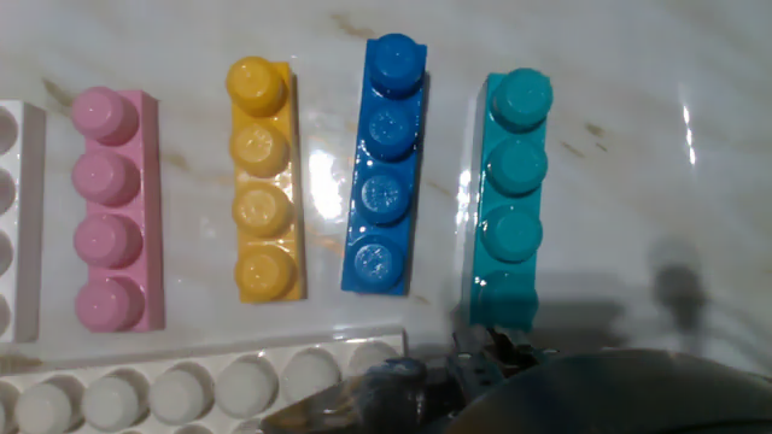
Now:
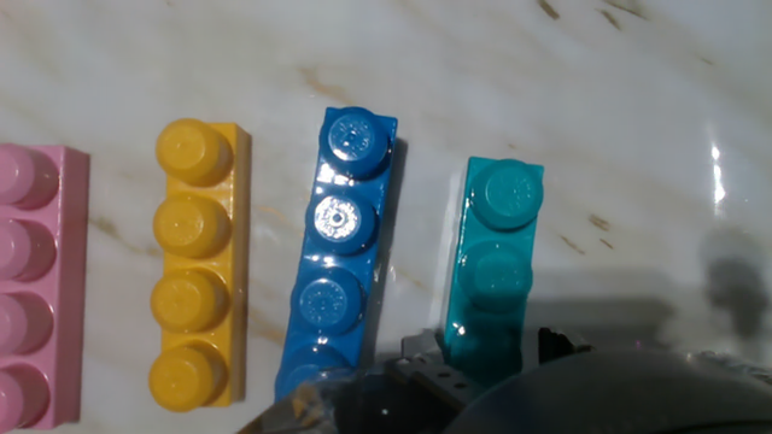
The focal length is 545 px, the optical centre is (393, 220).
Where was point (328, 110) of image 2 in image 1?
[369, 41]
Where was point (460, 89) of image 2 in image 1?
[473, 25]
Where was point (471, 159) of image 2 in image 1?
[489, 75]
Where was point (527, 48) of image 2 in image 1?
out of view
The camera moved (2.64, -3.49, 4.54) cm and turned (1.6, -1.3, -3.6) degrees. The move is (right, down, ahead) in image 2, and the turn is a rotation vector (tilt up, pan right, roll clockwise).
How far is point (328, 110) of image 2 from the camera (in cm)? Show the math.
Same point in image 1: (369, 41)
Lens distortion: small
With the camera's turn undone = (369, 41) rotated by (-1.6, 1.3, 3.6) degrees = (392, 57)
Disparity in x = 392 − 328 = 64 px
Pixels from centre = 392 − 393 = -1 px
Depth = (focal length × move right − pixels from centre × move ahead) ÷ disparity = (545 × 2.64 − (-1) × 4.54) ÷ 64 = (1438.8 − (-4.54)) ÷ 64 = 1443.34 ÷ 64 = 22.6 cm
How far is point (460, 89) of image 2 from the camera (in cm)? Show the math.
Same point in image 1: (473, 25)
Lens distortion: small
With the camera's turn undone = (473, 25) rotated by (-1.6, 1.3, 3.6) degrees = (496, 47)
Disparity in y = 47 − 89 = -42 px
Pixels from centre = 47 − 220 = -173 px
Depth = (focal length × move down − pixels from centre × move ahead) ÷ disparity = (545 × (-3.49) − (-173) × 4.54) ÷ (-42) = (-1902.05 − (-785.42)) ÷ (-42) = -1116.63 ÷ (-42) = 26.6 cm
